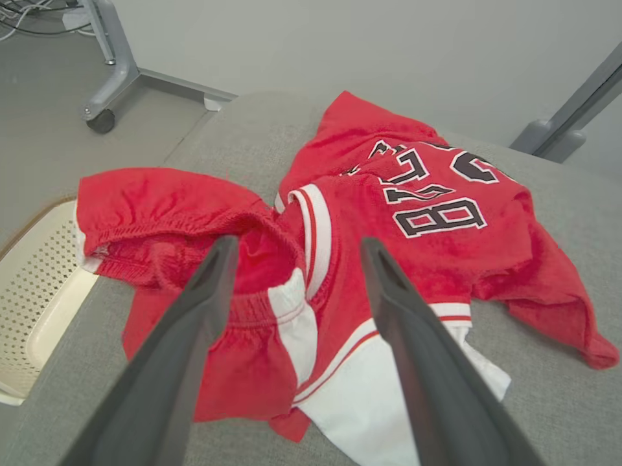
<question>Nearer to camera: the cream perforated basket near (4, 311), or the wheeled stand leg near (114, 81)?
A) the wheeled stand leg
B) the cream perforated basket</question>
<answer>B)</answer>
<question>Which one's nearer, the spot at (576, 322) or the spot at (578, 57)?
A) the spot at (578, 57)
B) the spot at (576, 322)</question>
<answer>B)</answer>
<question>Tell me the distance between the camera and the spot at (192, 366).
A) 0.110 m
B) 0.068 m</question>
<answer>B)</answer>
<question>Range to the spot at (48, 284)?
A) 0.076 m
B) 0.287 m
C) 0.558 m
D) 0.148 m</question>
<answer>C)</answer>
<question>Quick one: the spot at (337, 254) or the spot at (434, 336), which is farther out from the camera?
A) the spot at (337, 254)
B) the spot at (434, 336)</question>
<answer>A)</answer>
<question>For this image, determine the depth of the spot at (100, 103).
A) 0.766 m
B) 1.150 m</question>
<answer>A)</answer>
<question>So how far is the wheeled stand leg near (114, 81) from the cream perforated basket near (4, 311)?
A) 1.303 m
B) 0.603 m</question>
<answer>B)</answer>
